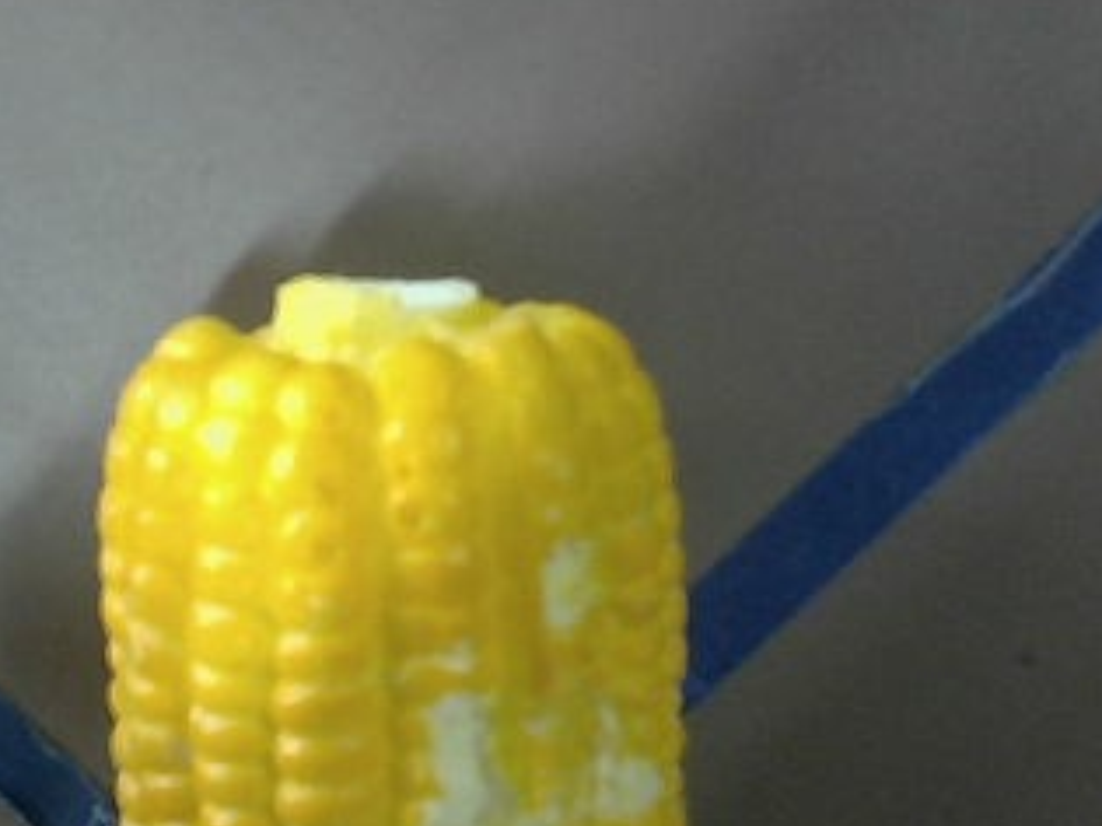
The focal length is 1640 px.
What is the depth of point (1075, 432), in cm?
18.4
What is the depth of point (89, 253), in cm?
18.3
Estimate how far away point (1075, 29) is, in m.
0.176
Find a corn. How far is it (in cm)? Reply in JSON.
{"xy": [390, 526], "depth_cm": 13.3}
